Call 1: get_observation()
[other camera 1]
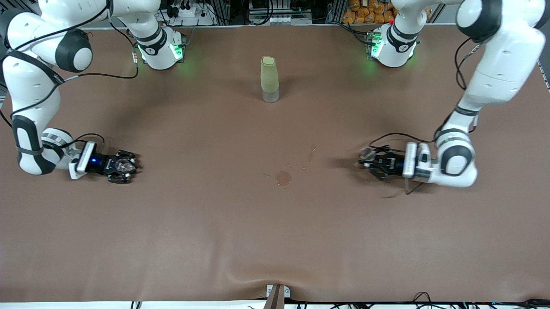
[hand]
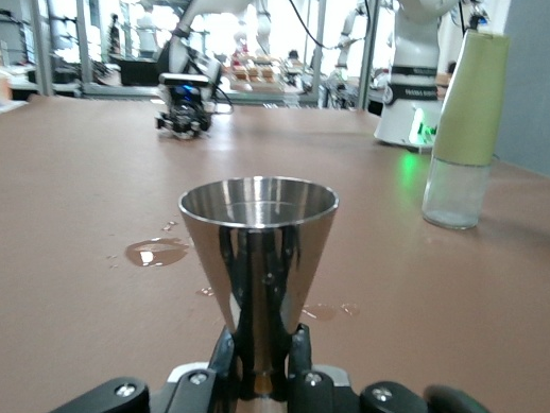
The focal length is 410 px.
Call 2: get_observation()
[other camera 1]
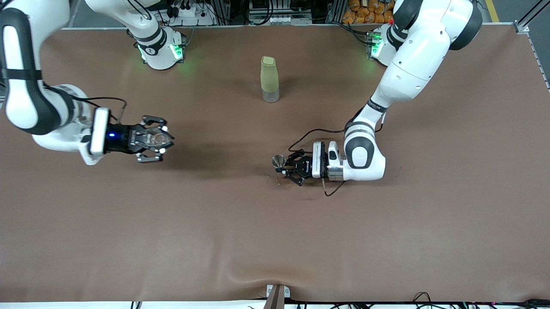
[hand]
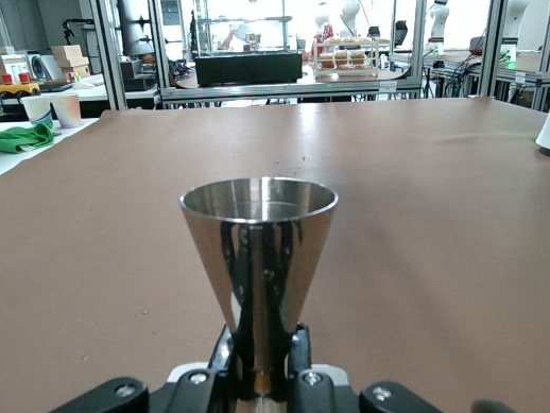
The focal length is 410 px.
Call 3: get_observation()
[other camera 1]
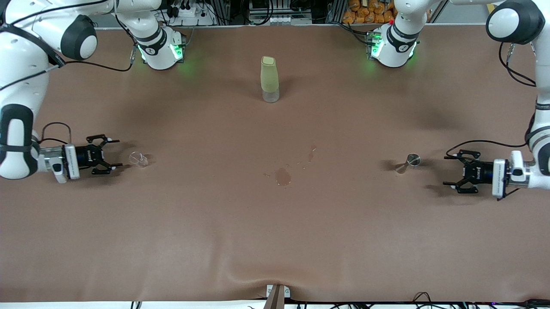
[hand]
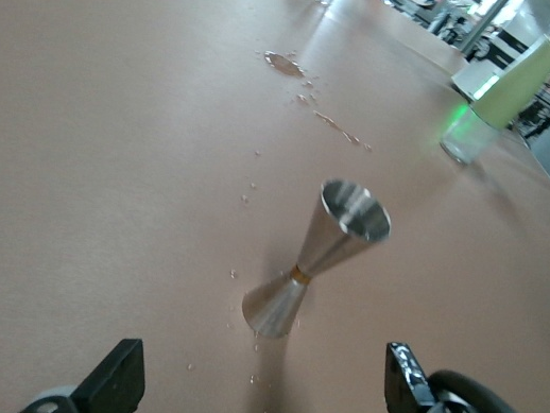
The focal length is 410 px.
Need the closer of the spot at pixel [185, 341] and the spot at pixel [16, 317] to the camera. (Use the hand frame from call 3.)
the spot at pixel [16, 317]
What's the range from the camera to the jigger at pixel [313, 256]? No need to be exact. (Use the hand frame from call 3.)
24 centimeters
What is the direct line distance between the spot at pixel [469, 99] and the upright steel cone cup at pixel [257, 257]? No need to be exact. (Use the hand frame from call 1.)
45 centimeters
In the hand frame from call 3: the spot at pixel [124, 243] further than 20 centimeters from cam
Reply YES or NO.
YES
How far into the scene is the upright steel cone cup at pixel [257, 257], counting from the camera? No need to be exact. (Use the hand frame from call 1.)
11 centimeters
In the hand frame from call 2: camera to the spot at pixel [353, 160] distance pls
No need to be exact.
71 centimeters
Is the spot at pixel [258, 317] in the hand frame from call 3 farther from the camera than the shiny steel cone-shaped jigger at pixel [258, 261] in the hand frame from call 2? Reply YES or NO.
YES
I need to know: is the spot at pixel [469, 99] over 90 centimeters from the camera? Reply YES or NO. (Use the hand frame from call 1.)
NO
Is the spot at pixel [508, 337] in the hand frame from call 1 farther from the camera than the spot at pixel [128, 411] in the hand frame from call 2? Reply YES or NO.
YES
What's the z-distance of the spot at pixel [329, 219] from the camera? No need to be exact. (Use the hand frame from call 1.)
11 centimeters
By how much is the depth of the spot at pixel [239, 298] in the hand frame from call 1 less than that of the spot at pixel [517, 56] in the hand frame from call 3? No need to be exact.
94 centimeters
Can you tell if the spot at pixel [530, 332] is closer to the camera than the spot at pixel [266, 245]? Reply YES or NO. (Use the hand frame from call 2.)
NO
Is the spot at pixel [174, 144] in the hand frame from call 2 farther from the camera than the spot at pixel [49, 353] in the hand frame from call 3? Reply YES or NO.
YES
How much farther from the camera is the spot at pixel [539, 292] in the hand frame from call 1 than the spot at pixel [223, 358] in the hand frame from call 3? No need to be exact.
11 centimeters
